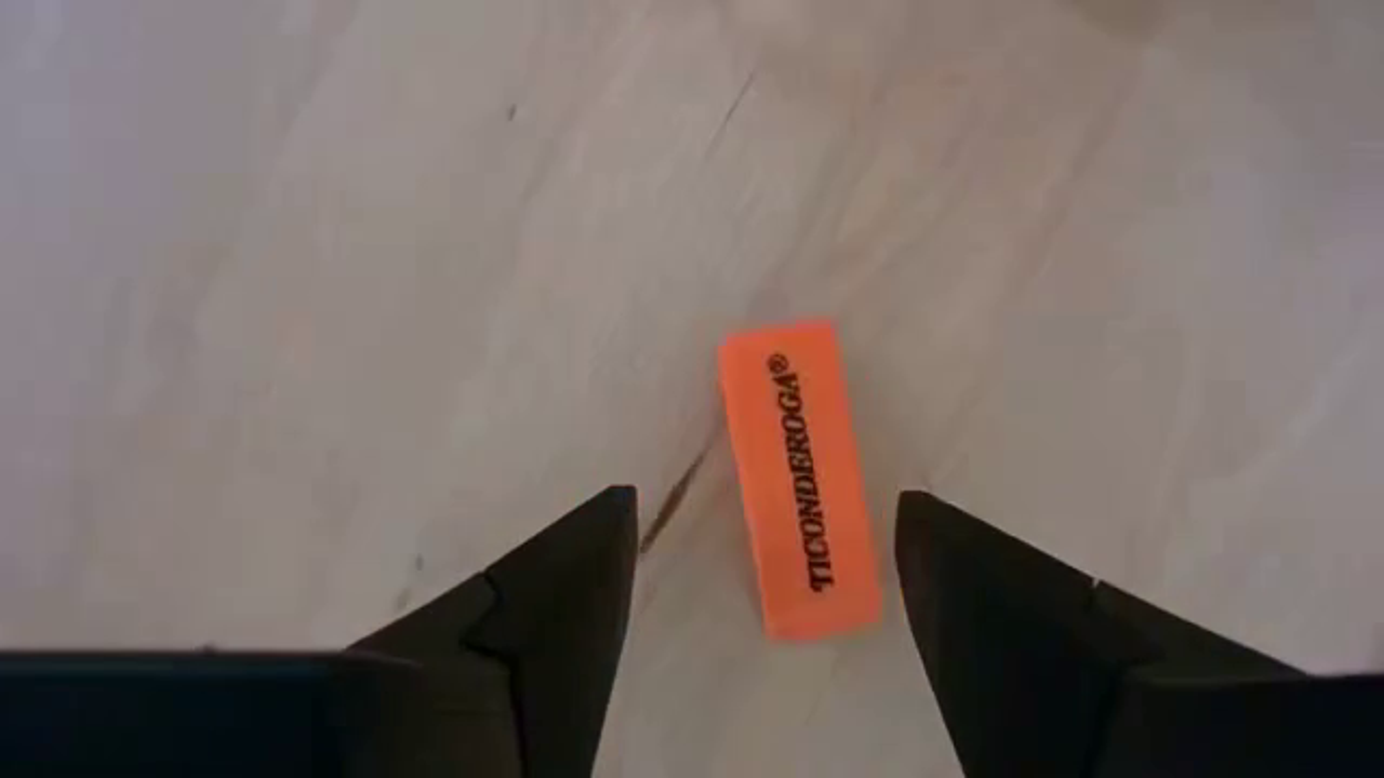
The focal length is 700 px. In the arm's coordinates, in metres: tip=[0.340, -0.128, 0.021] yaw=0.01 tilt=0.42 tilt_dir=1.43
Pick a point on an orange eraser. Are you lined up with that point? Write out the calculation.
Orange eraser: at (781, 364)
Spot straight below the gripper: (748, 508)
Gap right in the image: about 0.006 m
Gap up in the image: about 0.026 m
Image right, in the arm's axes = (cos(yaw), sin(yaw)) = (cos(0.01), sin(0.01)) = (1.000, 0.010)
Image up, in the arm's axes = (-sin(yaw), cos(yaw)) = (-0.010, 1.000)
Move = gap right * image right + gap up * image up = 0.006 * (1.000, 0.010) + 0.026 * (-0.010, 1.000) = (0.006, 0.026) m
Target = tip + move = (0.340, -0.128) + (0.006, 0.026) = (0.346, -0.102) m
Length of the move = sqrt(0.006^2 + 0.026^2) = 0.027 m
Lined up (within 0.02 m)? 0.027 >= 0.02, so no
